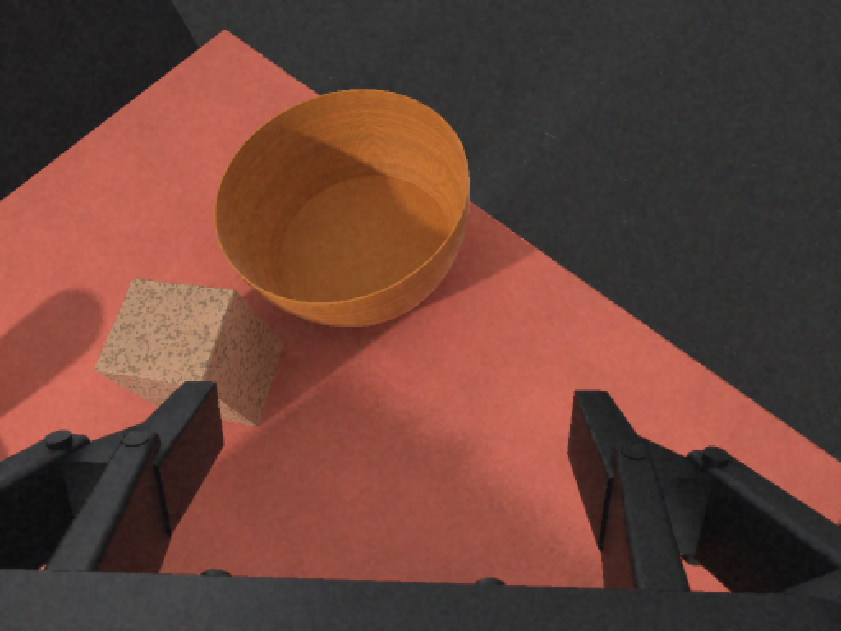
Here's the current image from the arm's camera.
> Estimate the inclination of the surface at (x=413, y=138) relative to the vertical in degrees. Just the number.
14
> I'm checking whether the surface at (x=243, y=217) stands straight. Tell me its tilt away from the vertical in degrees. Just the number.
12
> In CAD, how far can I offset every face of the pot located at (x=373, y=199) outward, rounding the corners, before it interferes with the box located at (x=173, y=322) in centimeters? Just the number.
0.7
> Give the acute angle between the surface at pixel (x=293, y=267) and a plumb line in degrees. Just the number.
90
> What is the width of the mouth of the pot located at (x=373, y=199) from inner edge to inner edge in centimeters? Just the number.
14.6
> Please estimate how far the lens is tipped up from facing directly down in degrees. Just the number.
27
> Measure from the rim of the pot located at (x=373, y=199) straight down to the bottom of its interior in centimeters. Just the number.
6.3
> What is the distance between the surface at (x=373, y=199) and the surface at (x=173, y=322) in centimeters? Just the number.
16.2
